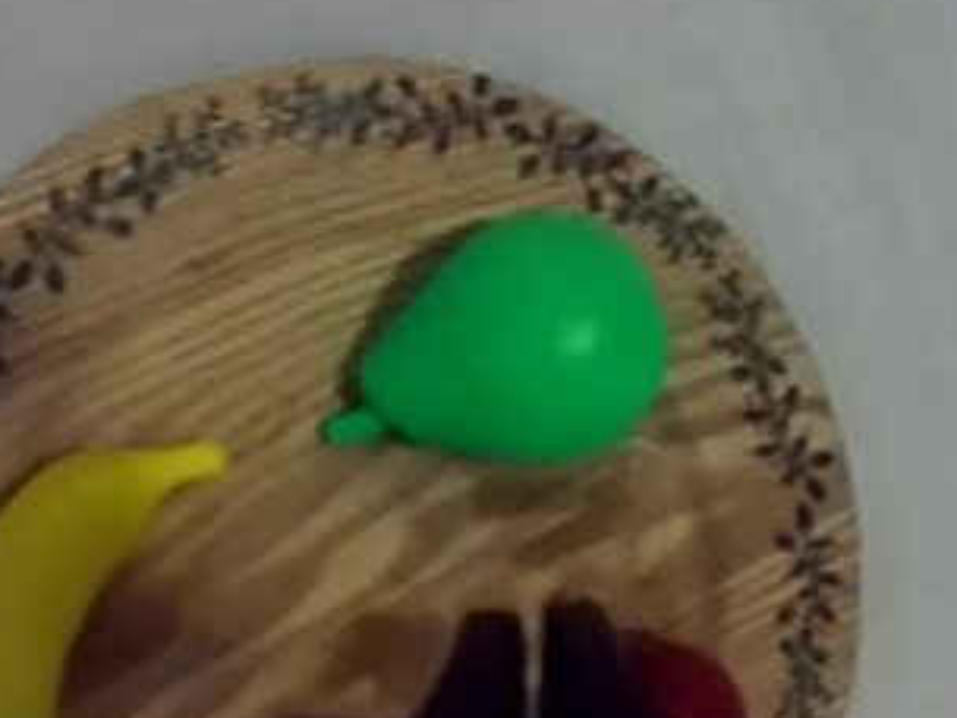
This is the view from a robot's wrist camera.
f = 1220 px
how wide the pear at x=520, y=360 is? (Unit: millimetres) Looks like 78 millimetres.
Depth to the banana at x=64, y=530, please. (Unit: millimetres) That's 303 millimetres.
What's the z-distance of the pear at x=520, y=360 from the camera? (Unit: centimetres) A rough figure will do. 33 centimetres from the camera.
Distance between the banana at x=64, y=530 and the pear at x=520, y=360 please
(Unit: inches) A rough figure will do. About 5 inches, straight-line.
